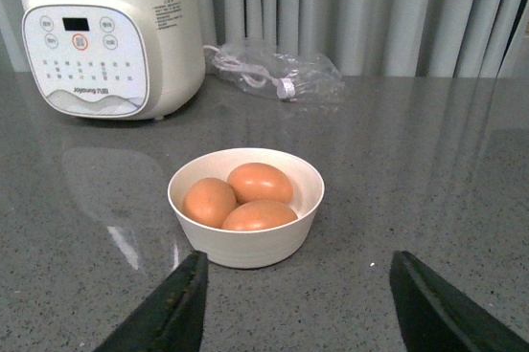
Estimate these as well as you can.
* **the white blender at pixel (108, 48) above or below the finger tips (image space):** above
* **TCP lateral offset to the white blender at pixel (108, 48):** 0.184 meters left
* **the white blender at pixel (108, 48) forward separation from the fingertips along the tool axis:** 0.373 meters
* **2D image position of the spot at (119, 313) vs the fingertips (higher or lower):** lower
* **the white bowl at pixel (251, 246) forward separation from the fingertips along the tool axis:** 0.120 meters
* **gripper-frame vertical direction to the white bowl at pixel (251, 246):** down
